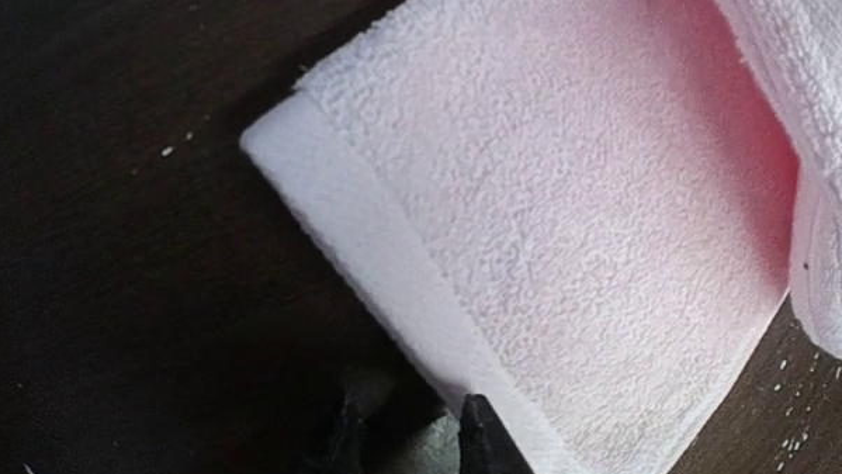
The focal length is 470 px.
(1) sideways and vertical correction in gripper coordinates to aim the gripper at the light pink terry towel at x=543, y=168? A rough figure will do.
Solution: Move the gripper 3 cm to the right and 4 cm up.
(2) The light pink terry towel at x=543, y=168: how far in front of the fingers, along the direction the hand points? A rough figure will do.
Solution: I'd say 3 cm.
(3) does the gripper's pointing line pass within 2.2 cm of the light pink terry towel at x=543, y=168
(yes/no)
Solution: no
